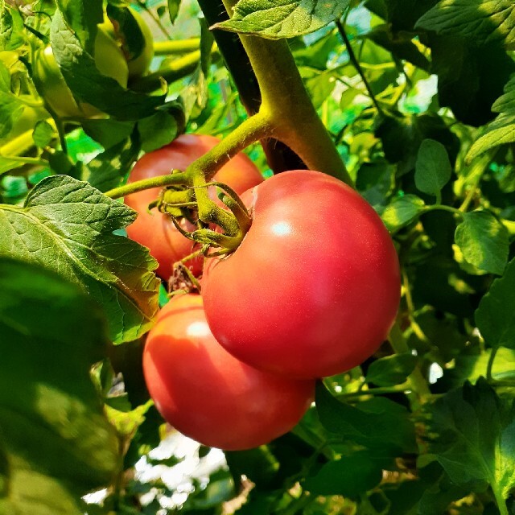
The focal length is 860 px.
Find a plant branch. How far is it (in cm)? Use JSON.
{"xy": [357, 64], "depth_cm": 48.0}
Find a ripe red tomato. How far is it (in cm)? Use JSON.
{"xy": [305, 279], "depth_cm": 35.1}
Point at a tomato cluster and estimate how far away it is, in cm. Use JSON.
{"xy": [265, 302], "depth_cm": 35.4}
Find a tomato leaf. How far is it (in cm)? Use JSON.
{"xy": [95, 80], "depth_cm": 42.0}
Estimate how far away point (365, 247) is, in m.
0.36
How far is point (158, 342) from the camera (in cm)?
42.3
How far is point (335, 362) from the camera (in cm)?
37.0
